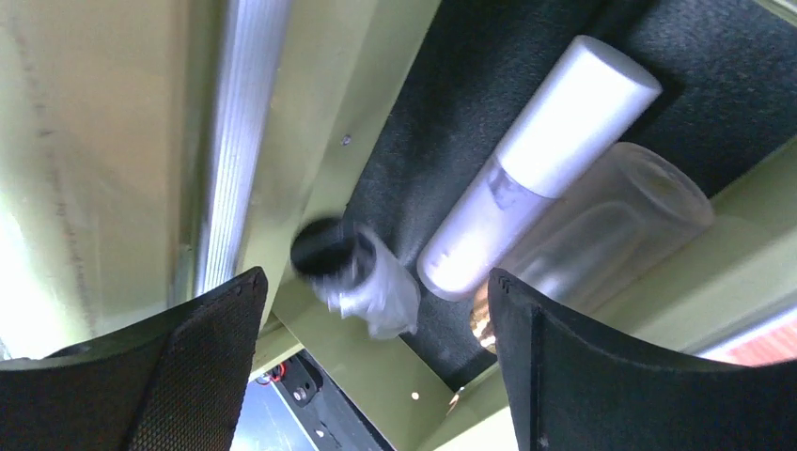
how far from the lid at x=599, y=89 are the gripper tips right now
0.093 m.

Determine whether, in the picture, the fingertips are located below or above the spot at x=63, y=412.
Above.

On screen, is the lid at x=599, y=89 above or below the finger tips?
Above.

